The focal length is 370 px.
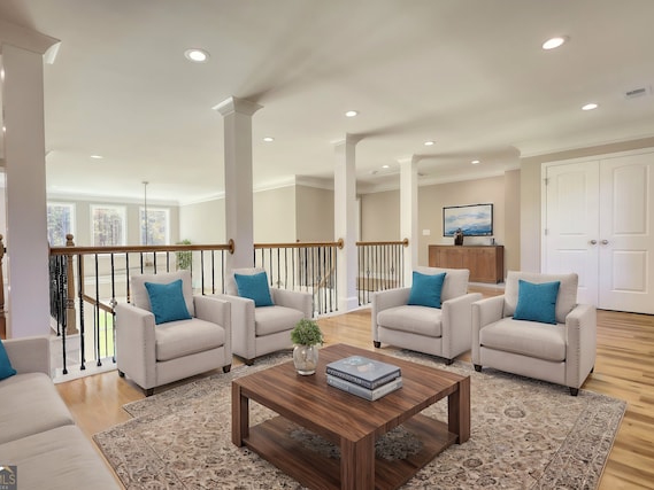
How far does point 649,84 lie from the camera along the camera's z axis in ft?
12.1

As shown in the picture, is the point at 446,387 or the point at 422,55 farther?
the point at 422,55

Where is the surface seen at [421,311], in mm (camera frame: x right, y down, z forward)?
(894, 636, 3561)

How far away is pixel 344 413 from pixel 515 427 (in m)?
1.22

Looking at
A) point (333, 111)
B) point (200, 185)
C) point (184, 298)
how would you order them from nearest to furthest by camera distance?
point (184, 298) → point (333, 111) → point (200, 185)

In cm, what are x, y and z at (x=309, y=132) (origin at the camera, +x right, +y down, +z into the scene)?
(-24, -152, 497)

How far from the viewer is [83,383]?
2.82 meters

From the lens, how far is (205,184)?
9.26 metres

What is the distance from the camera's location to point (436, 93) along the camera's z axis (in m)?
3.78

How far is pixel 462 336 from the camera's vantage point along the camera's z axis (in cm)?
343

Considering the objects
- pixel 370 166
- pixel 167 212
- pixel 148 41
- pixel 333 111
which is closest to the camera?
pixel 148 41

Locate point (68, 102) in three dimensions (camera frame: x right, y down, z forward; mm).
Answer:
(-2685, -1479, 3716)

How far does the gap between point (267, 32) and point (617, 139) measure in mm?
5256

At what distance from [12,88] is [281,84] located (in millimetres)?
2041

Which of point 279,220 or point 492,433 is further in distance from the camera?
point 279,220

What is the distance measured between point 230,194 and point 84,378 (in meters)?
2.16

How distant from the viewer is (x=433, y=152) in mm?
6298

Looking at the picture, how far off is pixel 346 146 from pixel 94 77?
316 centimetres

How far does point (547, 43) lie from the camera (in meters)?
2.84

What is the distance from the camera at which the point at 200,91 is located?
3534 mm

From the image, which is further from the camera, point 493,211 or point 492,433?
point 493,211

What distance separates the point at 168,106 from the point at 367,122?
233cm

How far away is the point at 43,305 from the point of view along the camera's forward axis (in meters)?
2.59
